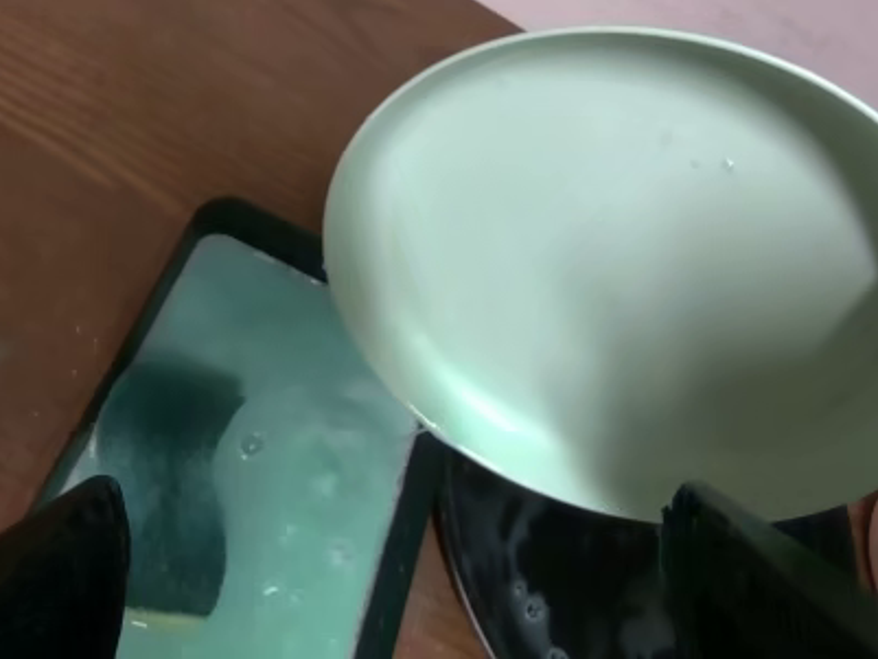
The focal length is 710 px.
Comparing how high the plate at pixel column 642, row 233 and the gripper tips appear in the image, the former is higher.
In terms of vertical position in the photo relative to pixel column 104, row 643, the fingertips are further up.
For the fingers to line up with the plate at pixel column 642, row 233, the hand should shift 0.075 m right.
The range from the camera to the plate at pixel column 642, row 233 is 0.215 m.
